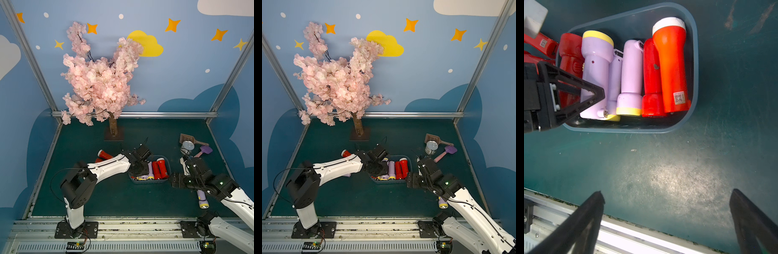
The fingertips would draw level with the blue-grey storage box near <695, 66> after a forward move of 12.5 centimetres.
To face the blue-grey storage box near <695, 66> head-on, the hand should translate 4.1 centimetres to the right and 6.5 centimetres up.
